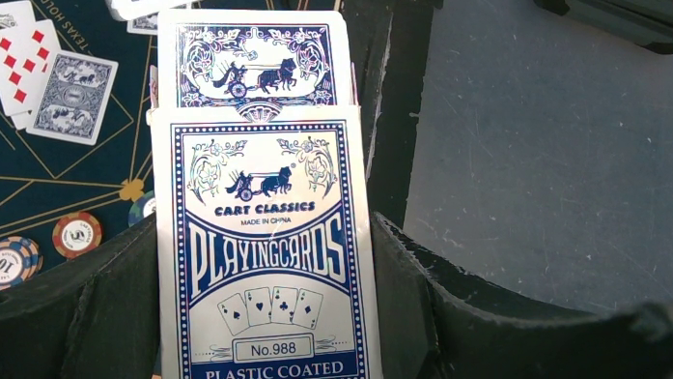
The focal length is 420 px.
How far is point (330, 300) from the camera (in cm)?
7.4
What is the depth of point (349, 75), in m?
0.140
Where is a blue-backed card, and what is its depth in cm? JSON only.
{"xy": [68, 115], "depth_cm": 39.5}
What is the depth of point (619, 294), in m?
0.459
